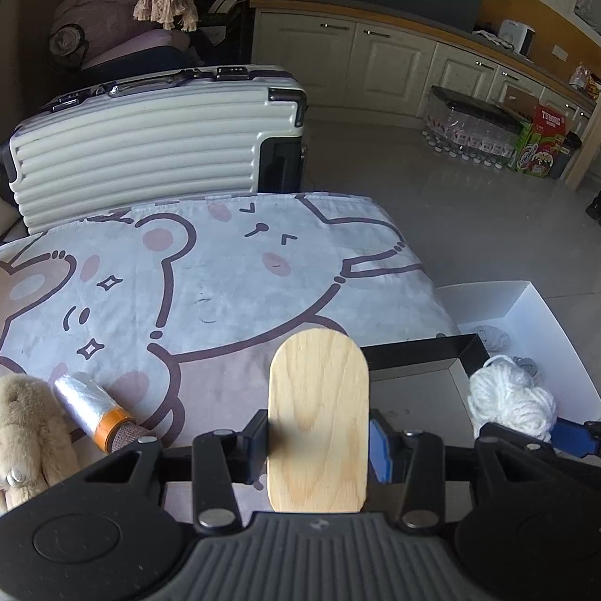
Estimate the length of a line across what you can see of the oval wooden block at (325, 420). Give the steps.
True span ≈ 4.1 cm
Edge pixels: (269, 419), (367, 421)
Span in pixels = √((367 − 269)² + (421 − 419)²) = 98 px
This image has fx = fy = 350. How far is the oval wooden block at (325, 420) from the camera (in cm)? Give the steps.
Depth = focal length × true span ÷ span in pixels = 350 × 4.1 ÷ 98 = 14.6 cm
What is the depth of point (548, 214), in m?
1.10
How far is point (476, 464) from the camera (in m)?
0.08
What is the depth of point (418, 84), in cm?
111.7
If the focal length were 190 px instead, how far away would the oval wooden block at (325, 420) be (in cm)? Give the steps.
Depth = focal length × true span ÷ span in pixels = 190 × 4.1 ÷ 98 = 7.9 cm
